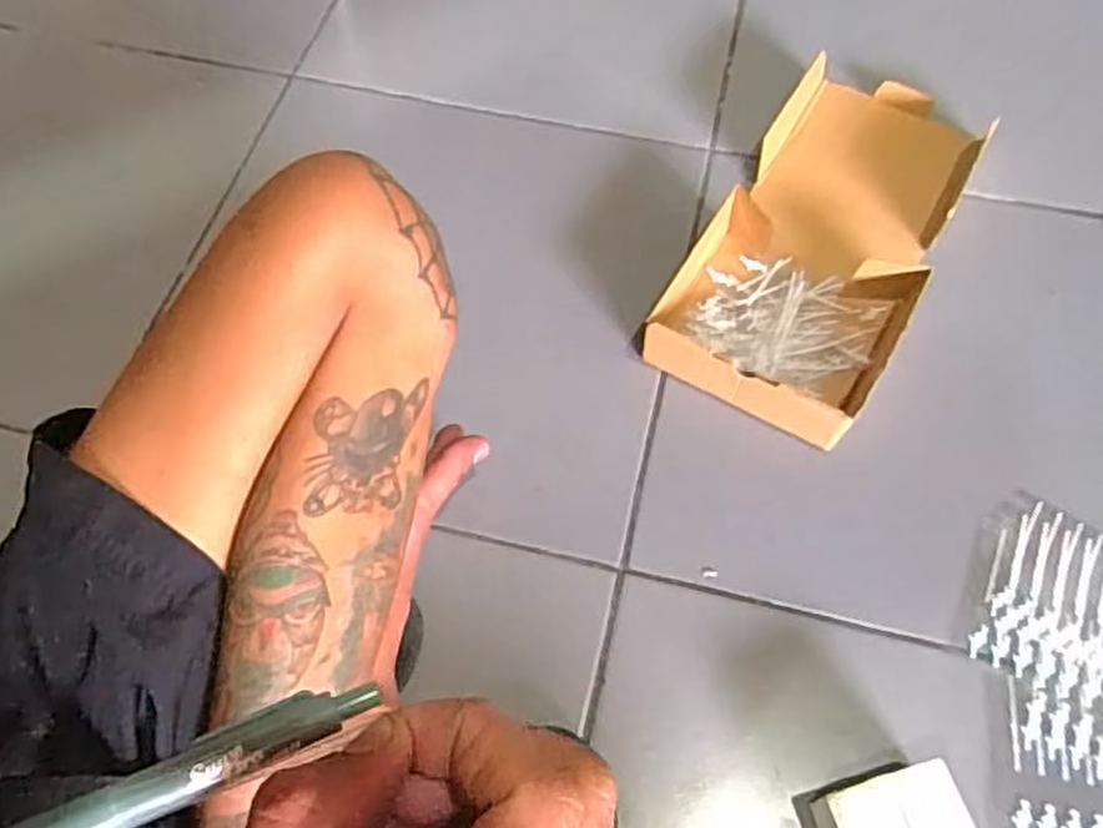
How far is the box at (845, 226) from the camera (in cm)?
67.7
